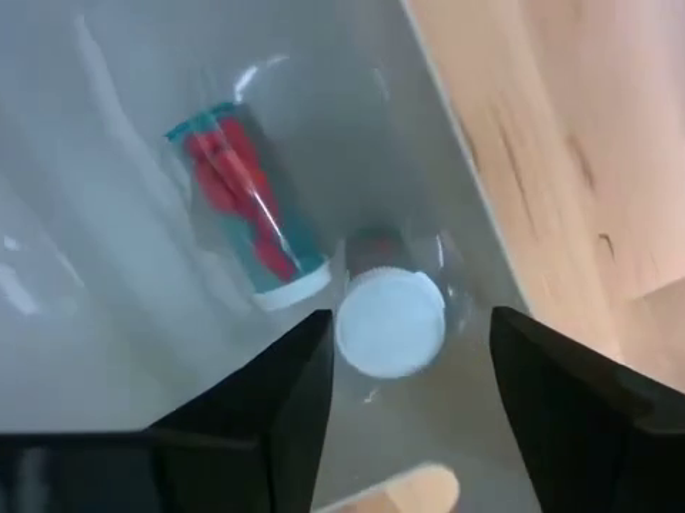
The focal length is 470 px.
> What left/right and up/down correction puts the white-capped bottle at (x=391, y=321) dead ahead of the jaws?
0.7 centimeters to the left, 0.3 centimeters up
